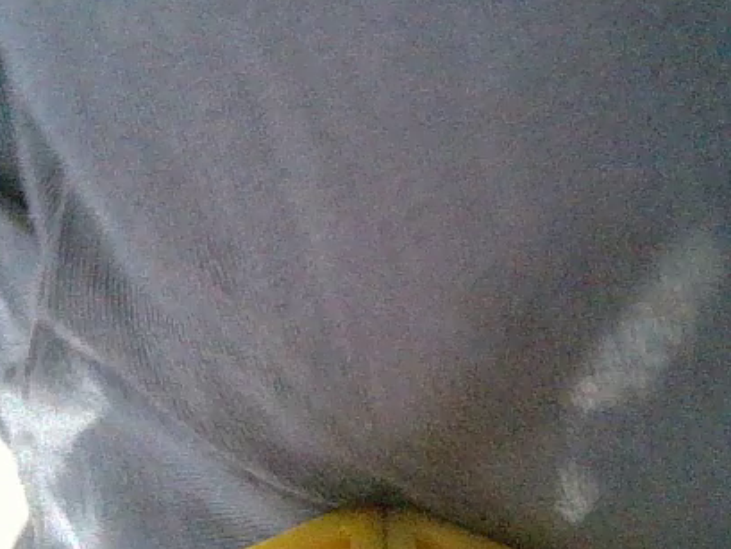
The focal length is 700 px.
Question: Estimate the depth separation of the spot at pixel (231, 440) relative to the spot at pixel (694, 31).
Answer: The gap is 5.0 centimetres.

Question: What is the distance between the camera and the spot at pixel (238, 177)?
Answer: Roughly 9.5 centimetres.

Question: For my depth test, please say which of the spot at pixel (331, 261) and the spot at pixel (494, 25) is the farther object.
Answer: Looks like the spot at pixel (331, 261).

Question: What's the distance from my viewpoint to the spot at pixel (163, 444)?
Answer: Somewhere near 11.7 centimetres.

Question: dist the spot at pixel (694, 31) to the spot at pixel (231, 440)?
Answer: They're about 8.1 centimetres apart.

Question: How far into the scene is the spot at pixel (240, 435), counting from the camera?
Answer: It's 10.4 centimetres away.

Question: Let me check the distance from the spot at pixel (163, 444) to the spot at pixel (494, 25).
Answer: approx 8.6 centimetres

